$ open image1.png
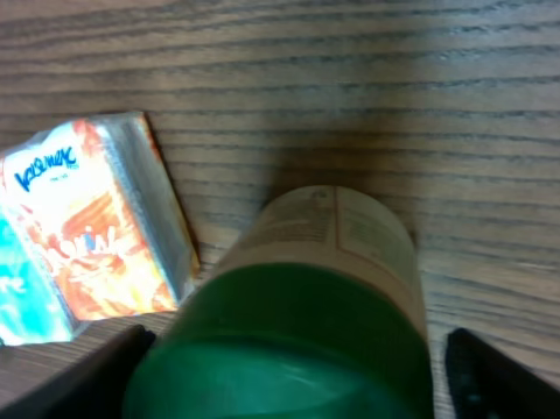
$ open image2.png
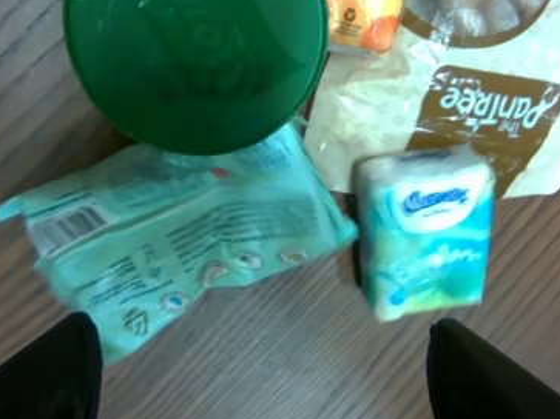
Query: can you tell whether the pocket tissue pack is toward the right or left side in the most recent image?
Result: right
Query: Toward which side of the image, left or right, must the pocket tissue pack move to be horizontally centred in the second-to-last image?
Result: right
